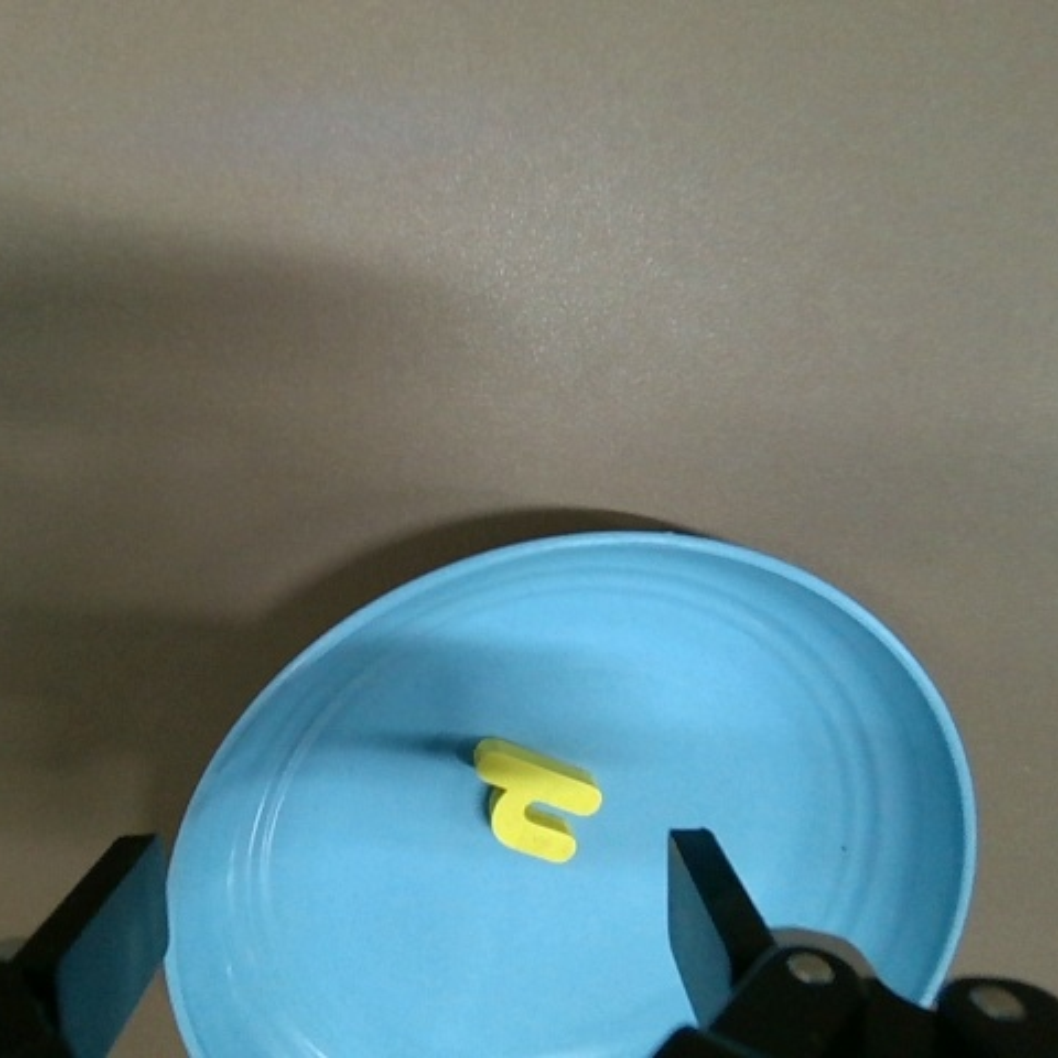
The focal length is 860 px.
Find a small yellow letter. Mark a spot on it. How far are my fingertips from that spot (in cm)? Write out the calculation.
Where the fingertips would meet: pixel (418, 842), depth ≈ 16.4 cm
Small yellow letter: pixel (525, 781), depth ≈ 20.3 cm
Forward = object depth - fingertip depth = 20.3 - 16.4 = 3.9 cm
Right of the fingertips ≈ 2.3 cm
Down from the fingertips ≈ 0.0 cm
Distance = √(forward² + right² + down²) = √(3.9² + 2.3² + 0.0²) = 4.5 cm
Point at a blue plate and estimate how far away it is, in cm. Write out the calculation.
Pixel: (353, 915)
Opposite edges: (195, 795), (970, 795)
Span in pixels = 970 - 195 = 775 px
True span ≈ 17.9 cm
Distance = focal length × true span / span in pixels = 860 × 17.9 / 775 = 19.9 cm
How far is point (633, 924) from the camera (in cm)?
22.8
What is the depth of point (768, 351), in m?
0.20
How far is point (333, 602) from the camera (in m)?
0.20
